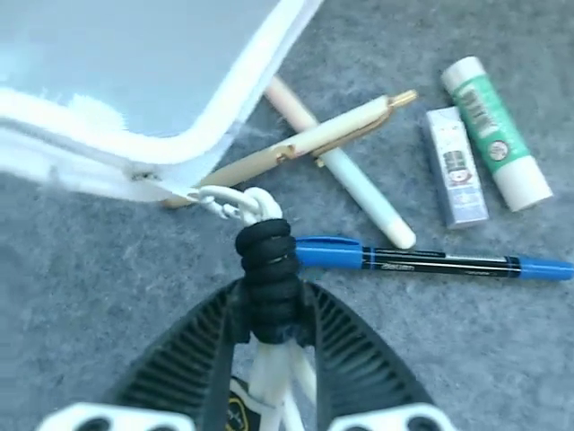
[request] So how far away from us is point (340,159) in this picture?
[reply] 212 mm.
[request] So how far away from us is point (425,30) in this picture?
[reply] 237 mm.
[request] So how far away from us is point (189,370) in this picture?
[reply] 89 mm.
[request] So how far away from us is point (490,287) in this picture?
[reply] 201 mm.
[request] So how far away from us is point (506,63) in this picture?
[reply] 229 mm.
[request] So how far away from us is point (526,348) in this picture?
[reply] 193 mm.
